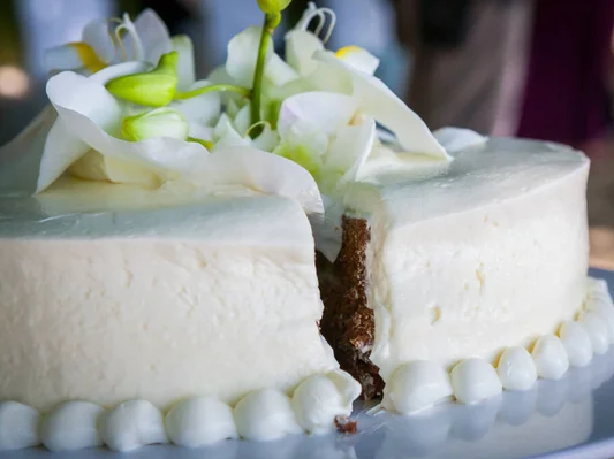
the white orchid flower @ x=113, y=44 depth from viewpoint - 70.5 centimetres.
